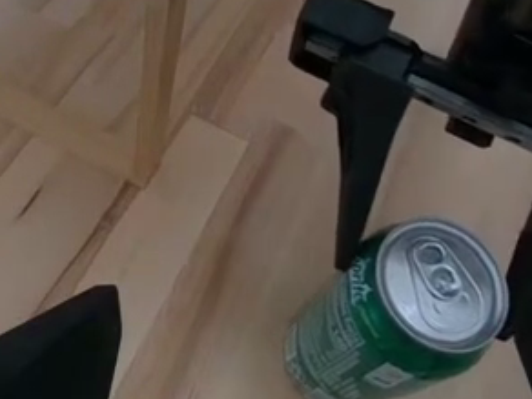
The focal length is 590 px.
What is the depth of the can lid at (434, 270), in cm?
21.7
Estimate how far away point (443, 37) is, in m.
0.469
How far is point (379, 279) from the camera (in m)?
0.216
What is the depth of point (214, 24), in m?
0.414
